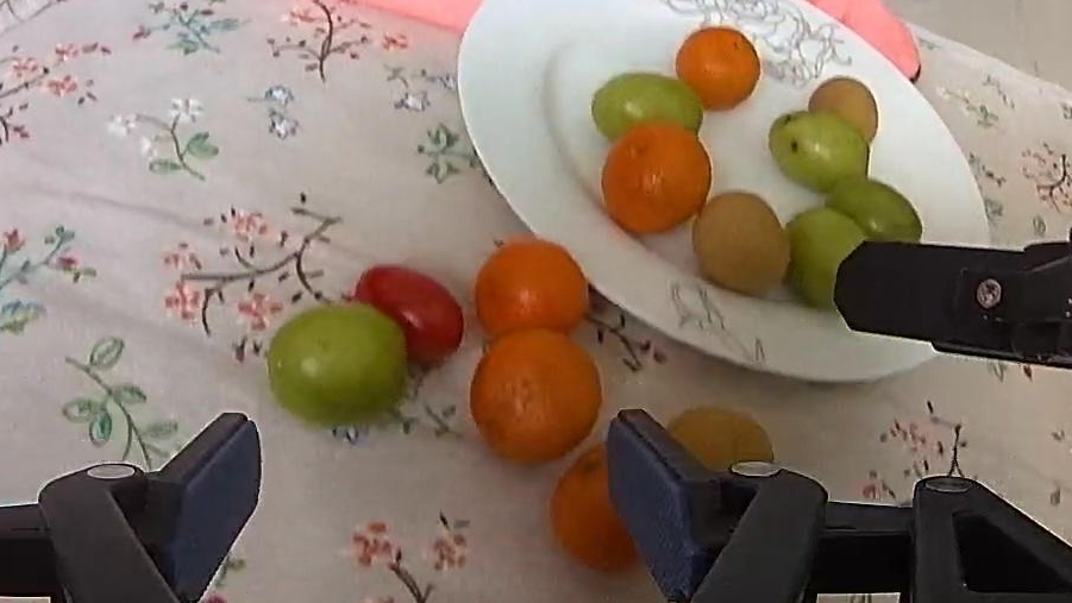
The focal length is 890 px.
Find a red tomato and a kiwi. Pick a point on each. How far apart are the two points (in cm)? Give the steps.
Red tomato: at (411, 308), depth ~ 22.3 cm
Kiwi: at (723, 437), depth ~ 20.4 cm
Gap in the image plane ~ 8.2 cm
Depth gap = 22.3 - 20.4 = 1.9 cm
Total distance = sqrt(gap in the image plane**2 + depth gap**2) = sqrt(8.2**2 + 1.9**2) = 8.4 cm
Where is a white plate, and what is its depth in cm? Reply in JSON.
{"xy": [521, 98], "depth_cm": 29.1}
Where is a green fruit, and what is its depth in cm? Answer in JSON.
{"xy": [337, 362], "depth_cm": 19.9}
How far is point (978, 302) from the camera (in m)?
0.144
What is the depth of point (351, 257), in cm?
25.1
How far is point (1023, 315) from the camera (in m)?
0.132
